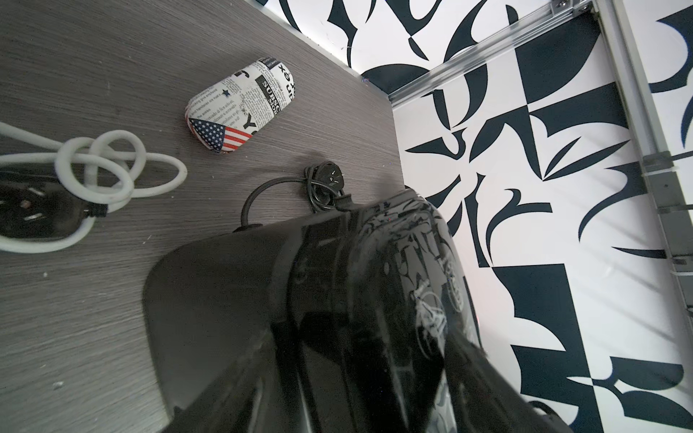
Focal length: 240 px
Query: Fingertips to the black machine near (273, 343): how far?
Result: 3.1 cm
